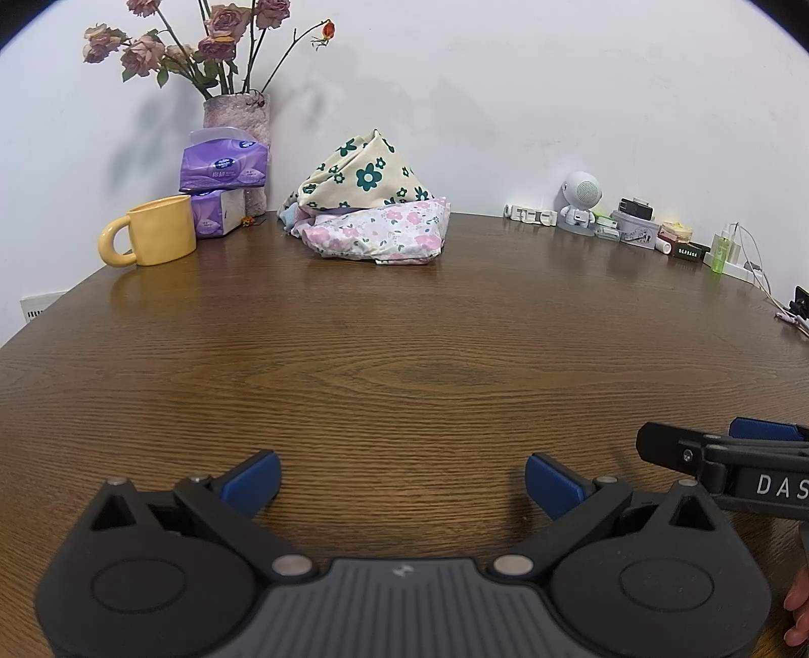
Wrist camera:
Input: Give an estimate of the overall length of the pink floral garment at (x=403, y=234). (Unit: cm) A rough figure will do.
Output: 15 centimeters.
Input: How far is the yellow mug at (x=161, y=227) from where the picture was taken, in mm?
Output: 373 millimeters.
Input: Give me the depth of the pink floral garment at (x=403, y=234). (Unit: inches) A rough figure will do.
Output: 15 inches.
